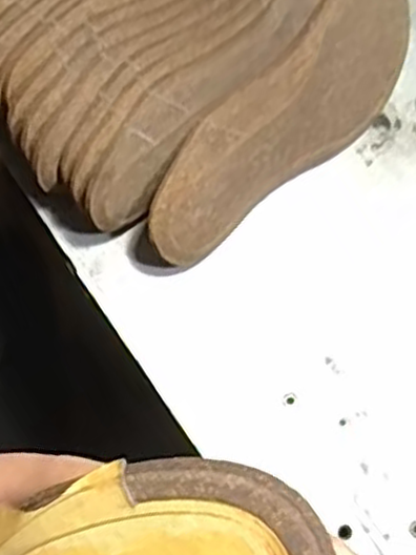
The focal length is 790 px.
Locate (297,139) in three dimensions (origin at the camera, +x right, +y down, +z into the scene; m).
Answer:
(0.054, -0.084, 0.512)

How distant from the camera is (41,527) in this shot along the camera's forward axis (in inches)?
7.42

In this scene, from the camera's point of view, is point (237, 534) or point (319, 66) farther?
point (319, 66)

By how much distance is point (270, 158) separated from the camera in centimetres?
50.8

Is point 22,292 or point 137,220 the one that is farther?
point 22,292

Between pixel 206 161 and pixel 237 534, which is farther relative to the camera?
pixel 206 161

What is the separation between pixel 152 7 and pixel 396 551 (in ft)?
1.157

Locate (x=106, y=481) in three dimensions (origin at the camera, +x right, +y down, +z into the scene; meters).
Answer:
(-0.024, 0.049, 0.183)

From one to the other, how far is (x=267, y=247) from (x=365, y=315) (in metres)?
0.075

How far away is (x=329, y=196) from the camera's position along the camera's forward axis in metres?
0.532

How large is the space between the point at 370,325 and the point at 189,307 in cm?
11.4

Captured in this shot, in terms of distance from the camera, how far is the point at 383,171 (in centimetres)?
54.5

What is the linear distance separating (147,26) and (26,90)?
0.081 meters

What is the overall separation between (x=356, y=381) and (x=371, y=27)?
217 millimetres

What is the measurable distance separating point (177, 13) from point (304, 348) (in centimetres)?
21.3

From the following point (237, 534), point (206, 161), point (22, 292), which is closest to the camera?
point (237, 534)

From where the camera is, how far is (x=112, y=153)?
45.6 centimetres

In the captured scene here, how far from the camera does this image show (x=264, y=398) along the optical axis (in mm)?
489

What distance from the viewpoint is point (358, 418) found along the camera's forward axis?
490 mm

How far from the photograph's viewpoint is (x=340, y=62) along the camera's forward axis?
20.03 inches

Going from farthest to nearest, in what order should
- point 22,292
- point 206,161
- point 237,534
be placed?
1. point 22,292
2. point 206,161
3. point 237,534

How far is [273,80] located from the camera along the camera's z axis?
0.493 metres

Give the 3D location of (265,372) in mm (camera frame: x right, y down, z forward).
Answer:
(35, 60, 494)
